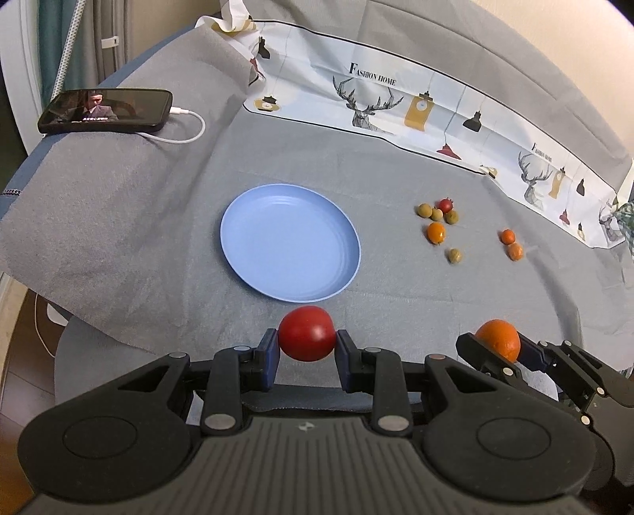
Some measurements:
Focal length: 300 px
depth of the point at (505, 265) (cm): 53
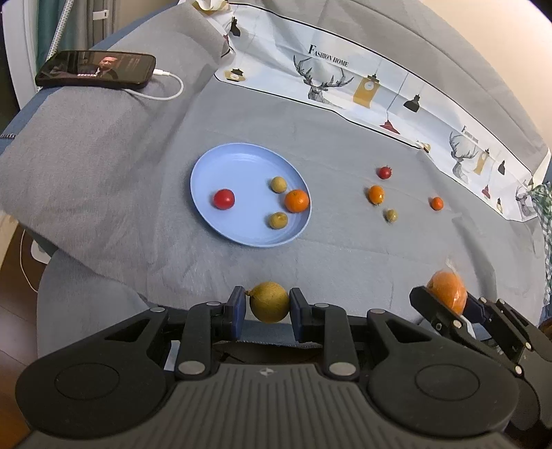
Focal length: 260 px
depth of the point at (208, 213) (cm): 36
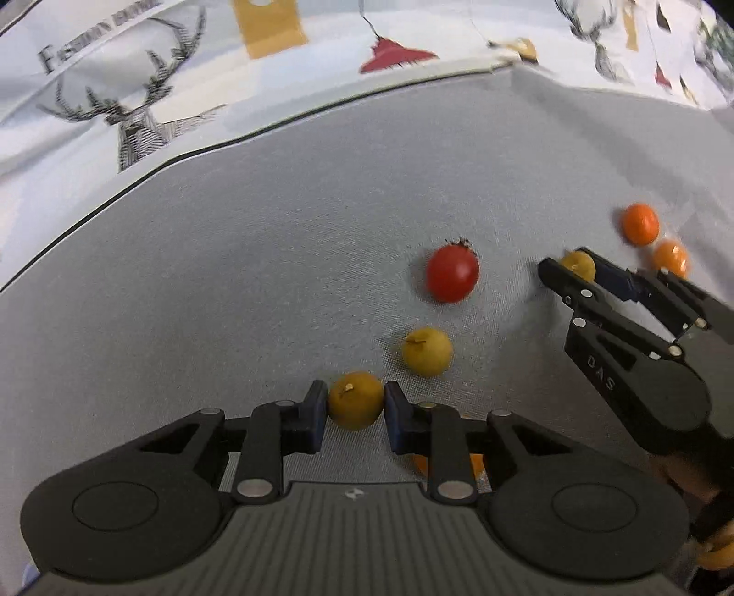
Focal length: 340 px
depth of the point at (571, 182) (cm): 22
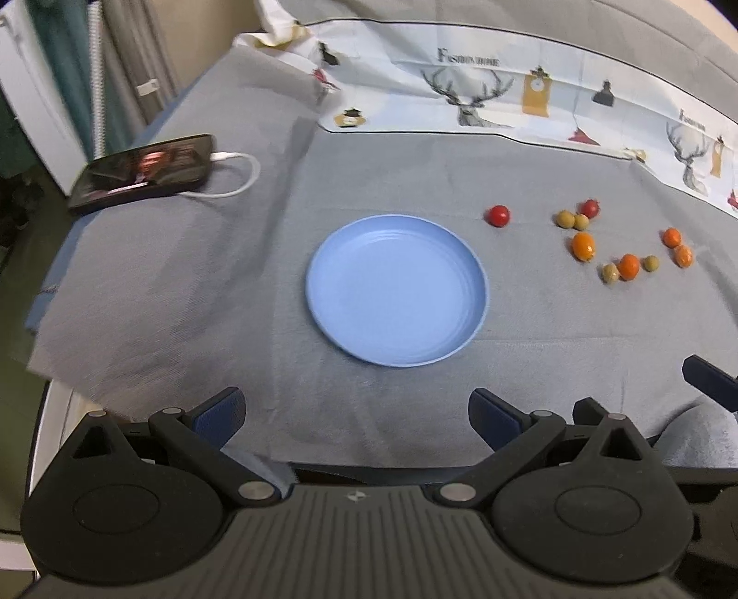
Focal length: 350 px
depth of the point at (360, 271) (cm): 39
